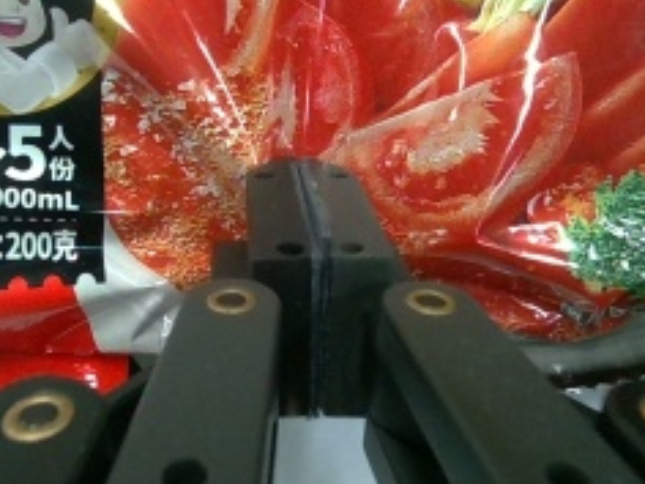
What's the camera's distance to the spot at pixel (x=39, y=56) (meters)? A rough figure will do. Number only.
Answer:
0.10
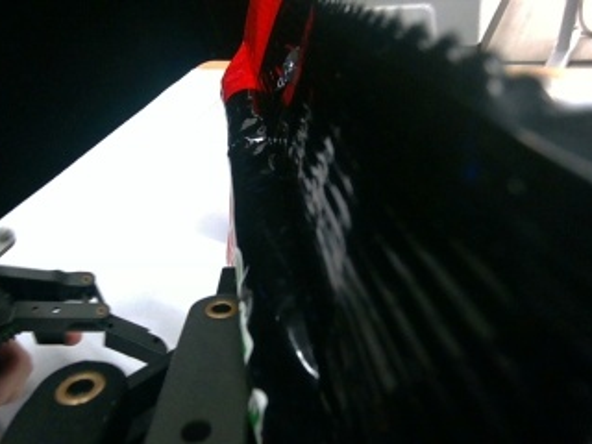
What's the camera's distance to the spot at pixel (x=213, y=243) (meters)? A rough figure will do. Number only.
Answer:
0.36
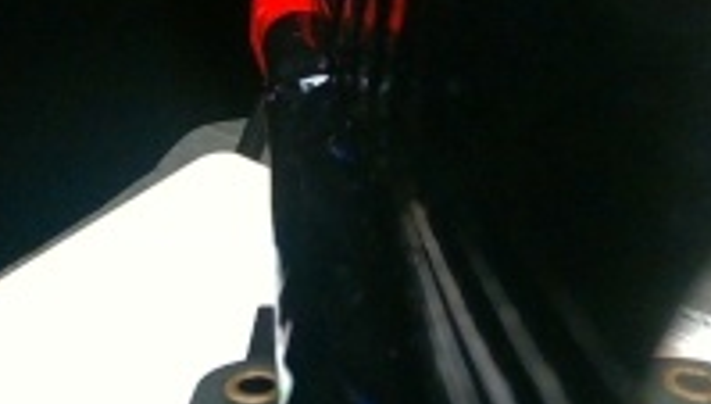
What's the camera's distance to the spot at pixel (x=108, y=305) (meters)? A rough figure will do. Number only.
Answer:
0.47
